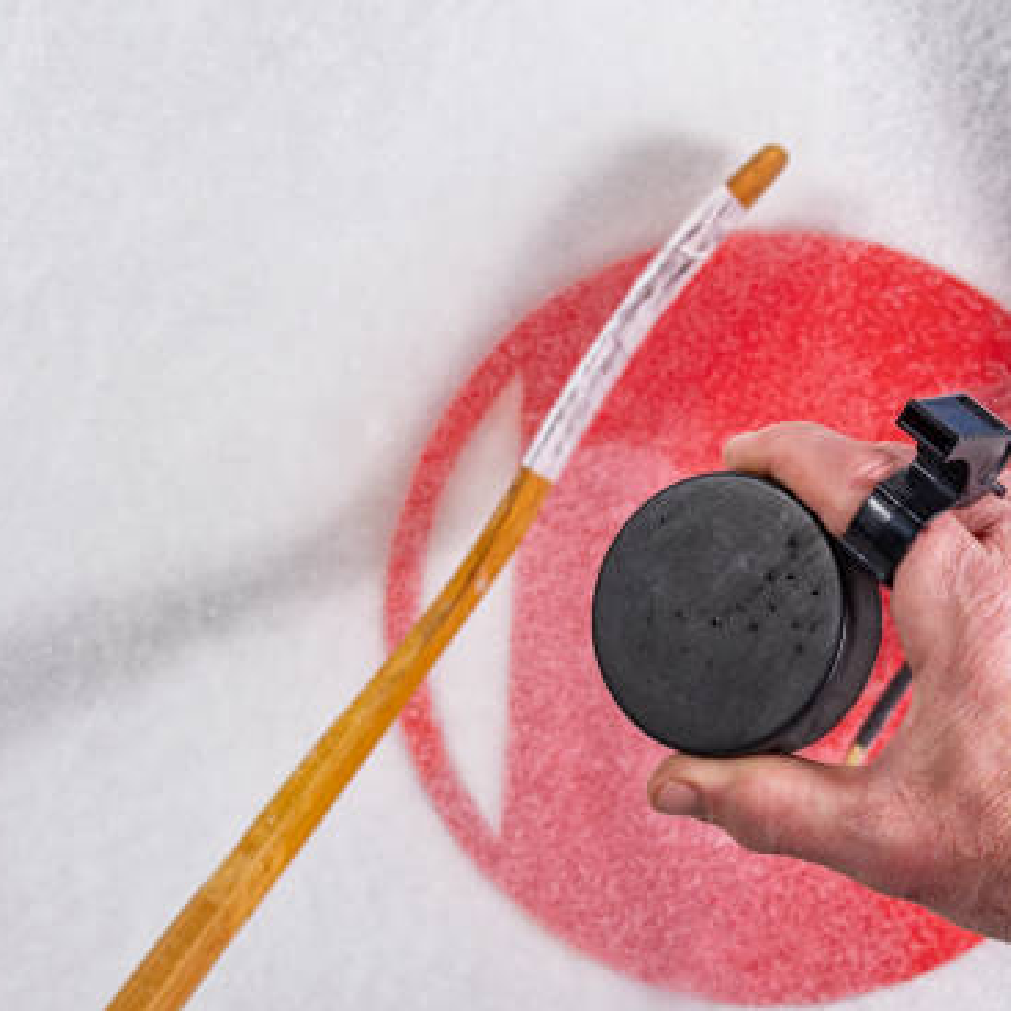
1. Determine the physical width of the black hockey puck. Use m. Roughly is fine.
0.08 m
